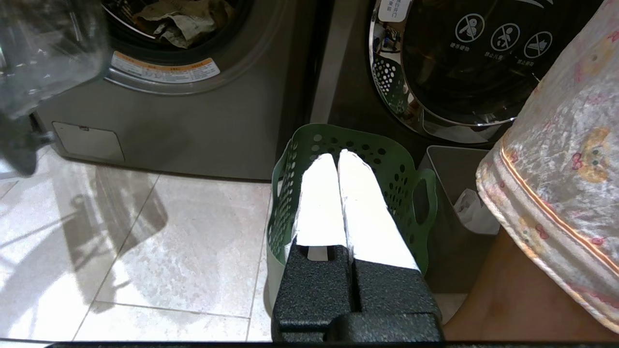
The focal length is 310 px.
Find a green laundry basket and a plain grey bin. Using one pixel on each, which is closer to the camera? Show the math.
Green laundry basket: at (316, 139), depth ~ 73.6 cm
Plain grey bin: at (458, 248), depth ~ 63.7 cm
Compare the depths: 63.7 < 73.6
Closer to the camera: plain grey bin
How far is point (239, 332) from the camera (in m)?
0.662
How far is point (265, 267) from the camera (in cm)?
78.2
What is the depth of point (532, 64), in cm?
64.2
